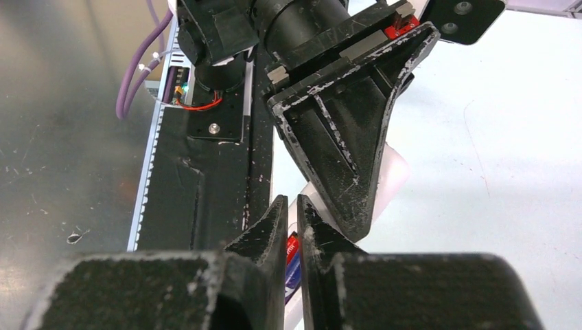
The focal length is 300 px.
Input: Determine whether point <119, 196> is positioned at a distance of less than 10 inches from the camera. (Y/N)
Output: N.
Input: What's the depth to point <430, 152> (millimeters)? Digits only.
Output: 433
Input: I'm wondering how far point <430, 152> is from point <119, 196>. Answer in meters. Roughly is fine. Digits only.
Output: 0.42
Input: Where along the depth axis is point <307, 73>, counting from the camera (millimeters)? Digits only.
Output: 162
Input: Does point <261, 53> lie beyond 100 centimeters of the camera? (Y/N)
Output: N.
